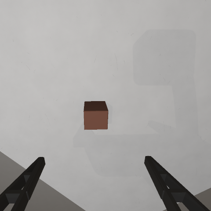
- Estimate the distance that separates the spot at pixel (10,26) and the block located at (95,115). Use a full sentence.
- The spot at pixel (10,26) and the block located at (95,115) sit about 20.3cm from each other.
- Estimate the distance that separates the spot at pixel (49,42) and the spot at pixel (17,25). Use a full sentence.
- The spot at pixel (49,42) and the spot at pixel (17,25) sit about 5.5cm from each other.
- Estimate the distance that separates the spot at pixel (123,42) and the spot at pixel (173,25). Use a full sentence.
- The spot at pixel (123,42) and the spot at pixel (173,25) sit about 8.6cm from each other.
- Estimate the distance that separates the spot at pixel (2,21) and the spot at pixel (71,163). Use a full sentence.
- The spot at pixel (2,21) and the spot at pixel (71,163) sit about 32.0cm from each other.
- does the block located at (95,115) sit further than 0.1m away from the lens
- Yes.
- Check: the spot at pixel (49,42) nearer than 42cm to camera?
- Yes.
